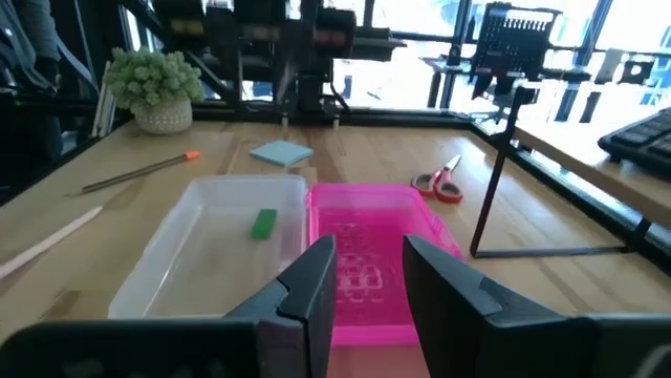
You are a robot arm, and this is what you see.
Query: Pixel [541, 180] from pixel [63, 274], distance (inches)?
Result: Around 25.0 inches
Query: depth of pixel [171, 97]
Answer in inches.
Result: Around 22.5 inches
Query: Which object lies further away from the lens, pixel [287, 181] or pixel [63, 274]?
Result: Pixel [287, 181]
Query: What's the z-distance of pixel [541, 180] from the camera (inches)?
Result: Around 21.8 inches
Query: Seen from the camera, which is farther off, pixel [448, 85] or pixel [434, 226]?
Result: Pixel [448, 85]
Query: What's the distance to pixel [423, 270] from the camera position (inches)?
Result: Around 3.4 inches
